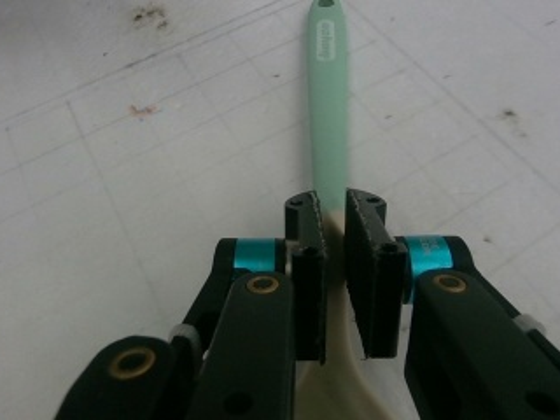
**Question:** What depth does the camera see the utensil located at (x=326, y=105) at? Give it in mm.
**Answer:** 141 mm

**Question:** What depth does the camera see the point at (x=370, y=188) at? Give it in mm.
**Answer:** 125 mm

**Question:** What depth does the camera see the point at (x=450, y=265) at? Give it in mm.
**Answer:** 79 mm

**Question:** What depth does the camera see the point at (x=23, y=247) at? Give it in mm.
**Answer:** 125 mm

